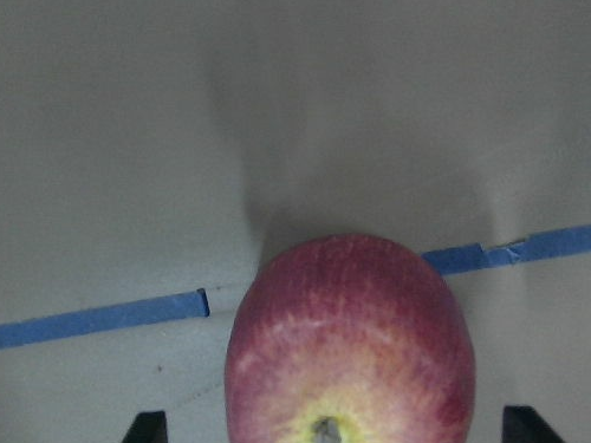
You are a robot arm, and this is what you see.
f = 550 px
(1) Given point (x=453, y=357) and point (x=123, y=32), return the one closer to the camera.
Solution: Point (x=453, y=357).
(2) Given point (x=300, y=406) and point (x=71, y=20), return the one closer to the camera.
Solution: Point (x=300, y=406).
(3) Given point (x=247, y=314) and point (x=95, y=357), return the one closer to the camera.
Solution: Point (x=247, y=314).
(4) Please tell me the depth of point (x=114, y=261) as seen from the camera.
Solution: Approx. 19.8 centimeters.
